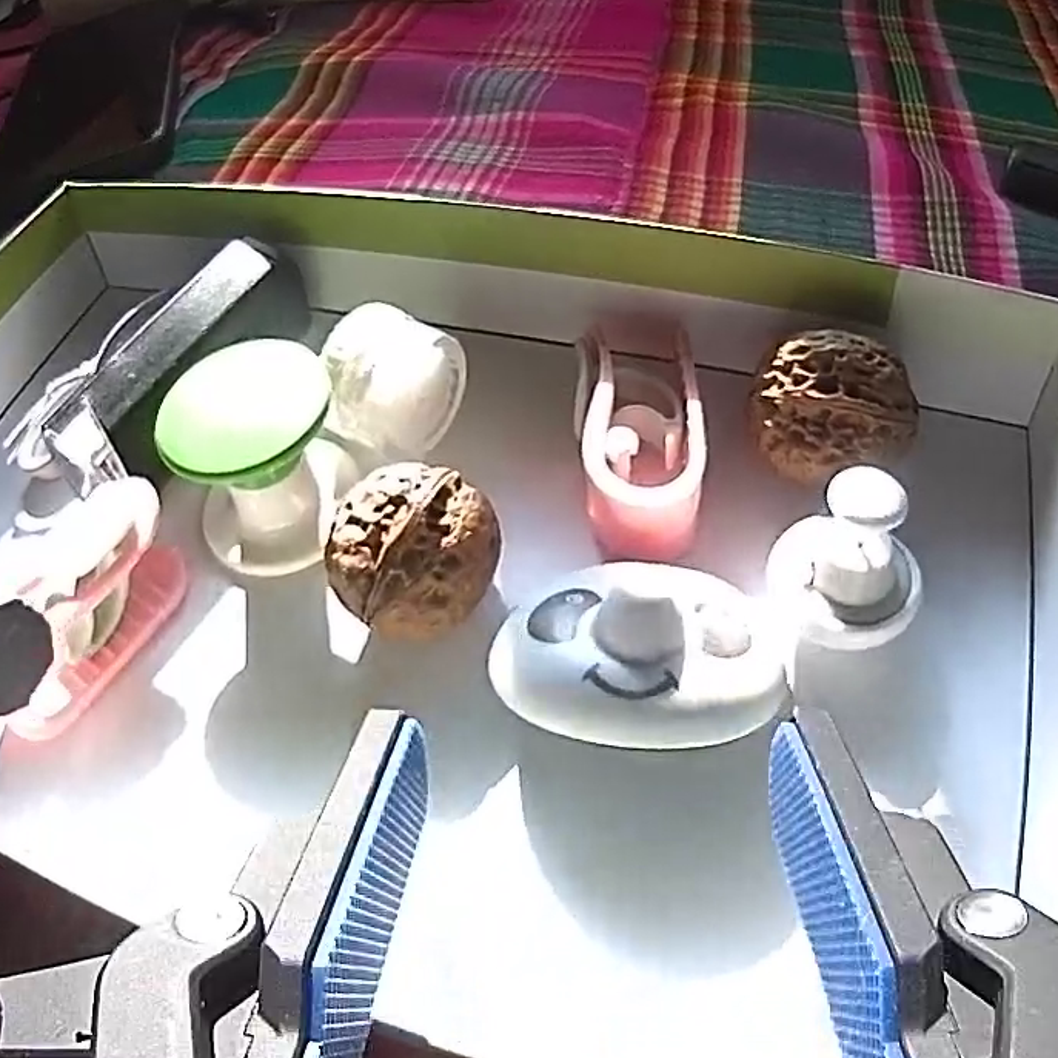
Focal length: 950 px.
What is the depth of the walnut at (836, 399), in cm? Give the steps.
True span ≈ 3.1 cm
Endpoints: (748, 425), (908, 378)
Span in pixels = √((908 − 748)² + (425 − 378)²) = 167 px
Distance = focal length × true span ÷ span in pixels = 950 × 3.1 ÷ 167 = 17.6 cm
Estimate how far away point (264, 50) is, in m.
0.33
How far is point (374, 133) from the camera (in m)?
0.28
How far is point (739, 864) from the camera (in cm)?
13.7
